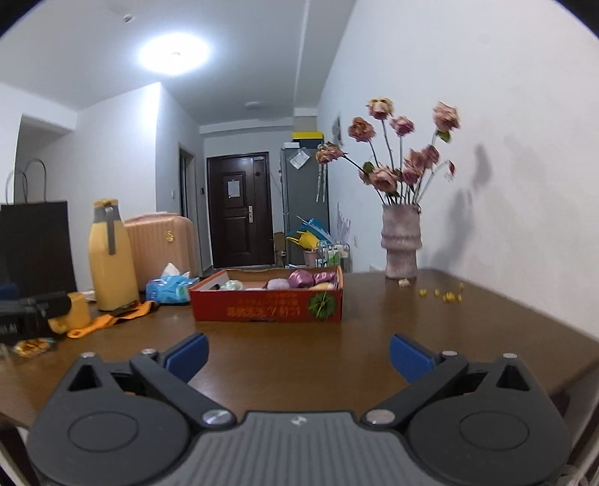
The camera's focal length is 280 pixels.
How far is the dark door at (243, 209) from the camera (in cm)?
520.3
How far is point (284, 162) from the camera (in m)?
3.20
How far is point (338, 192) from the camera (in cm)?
276.0
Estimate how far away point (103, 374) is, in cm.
6.4
